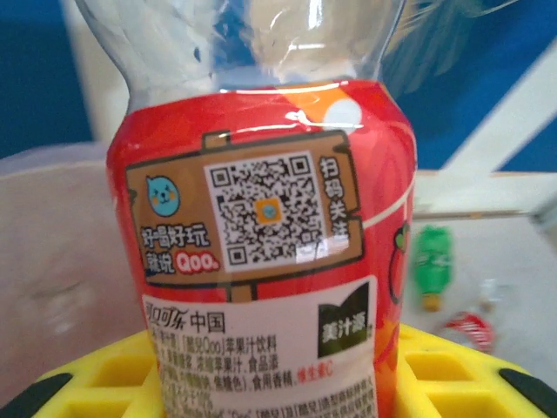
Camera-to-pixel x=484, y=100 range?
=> 478 millimeters.
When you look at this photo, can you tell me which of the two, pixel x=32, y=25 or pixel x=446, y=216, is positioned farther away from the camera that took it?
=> Pixel x=446, y=216.
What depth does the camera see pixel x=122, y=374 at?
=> 69 millimeters.
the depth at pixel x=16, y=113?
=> 348 millimeters.
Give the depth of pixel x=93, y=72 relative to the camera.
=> 330 millimeters.
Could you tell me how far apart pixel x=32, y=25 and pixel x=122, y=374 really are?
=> 338 millimeters.
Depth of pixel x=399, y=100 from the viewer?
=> 446 millimeters.
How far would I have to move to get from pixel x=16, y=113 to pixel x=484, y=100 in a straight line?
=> 577 millimeters.
